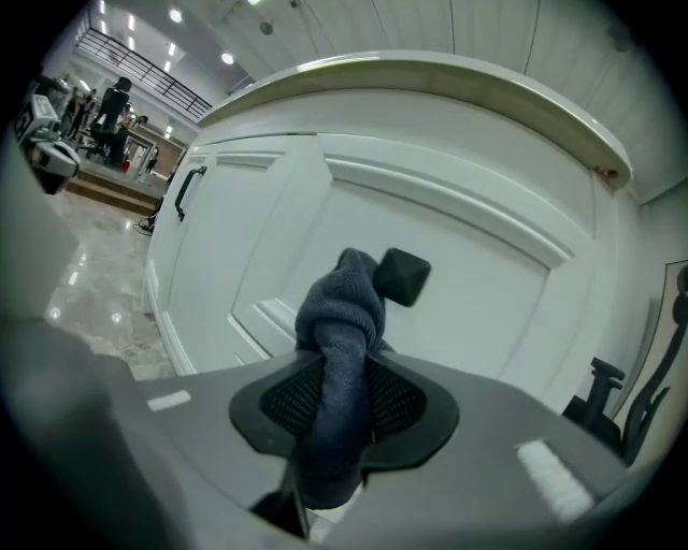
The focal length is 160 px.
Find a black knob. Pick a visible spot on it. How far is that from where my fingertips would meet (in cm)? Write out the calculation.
Where the fingertips would meet: at (337, 347), depth: about 10.7 cm
Black knob: at (403, 276), depth: about 8.8 cm
Ahead = object depth - fingertip depth = 8.8 - 10.7 = -1.9 cm
Right of the fingertips: about 3.9 cm
Down from the fingertips: about -5.0 cm
Distance = sqrt(ahead^2 + right^2 + down^2) = sqrt((-1.9)^2 + 3.9^2 + (-5.0)^2) = 6.6 cm
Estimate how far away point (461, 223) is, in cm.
9.1
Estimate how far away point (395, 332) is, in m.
0.10
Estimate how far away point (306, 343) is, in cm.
10.3
